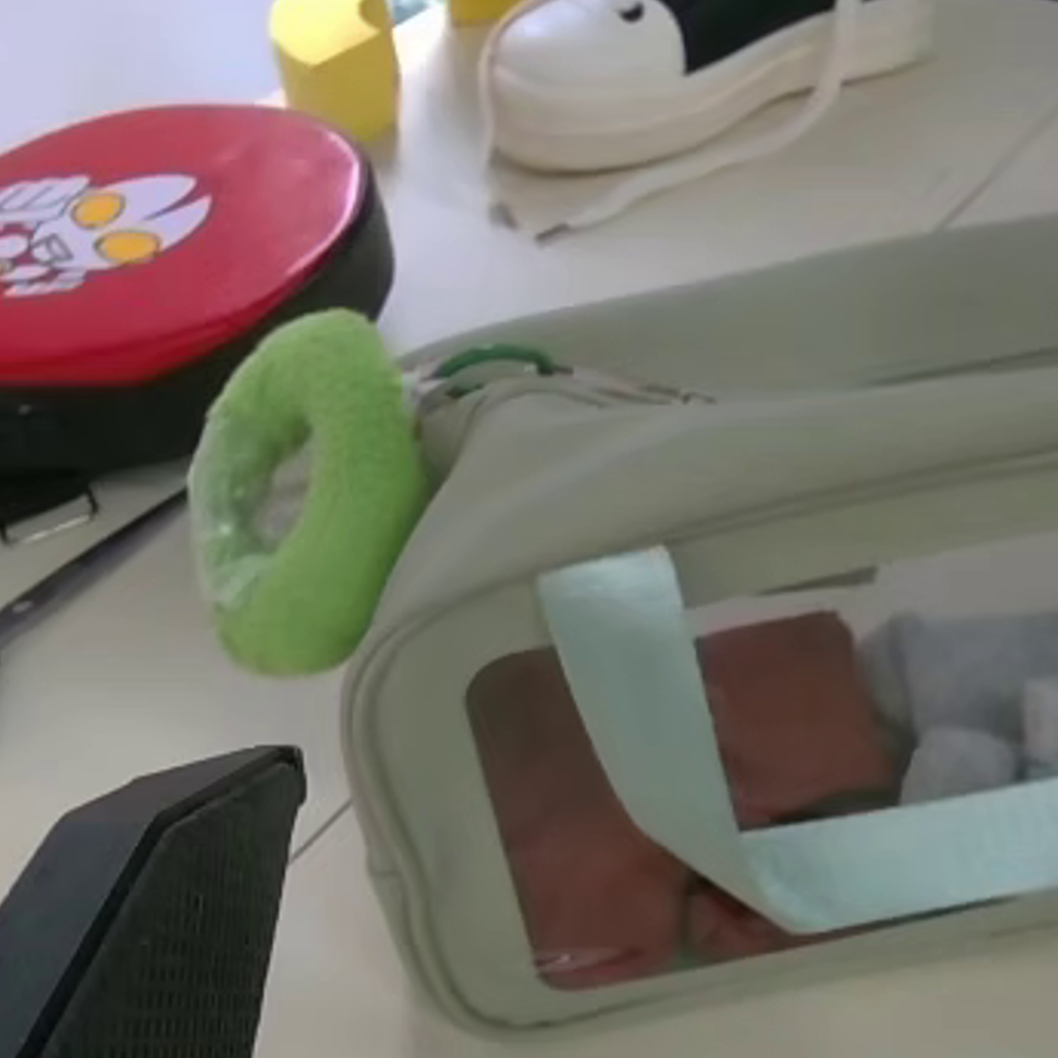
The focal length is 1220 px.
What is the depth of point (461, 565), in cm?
20.8
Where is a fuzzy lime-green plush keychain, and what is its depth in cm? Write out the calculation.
Position in the image: (308, 486)
Edge pixels: (226, 648), (376, 333)
Size in the image = √((376 - 226)² + (648 - 333)²) = 349 px
Physical size ≈ 6.7 cm
Depth = focal length · physical size / size in the image = 1220 · 6.7 / 349 = 23.4 cm
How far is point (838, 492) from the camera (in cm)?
21.3
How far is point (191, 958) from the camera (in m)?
0.08
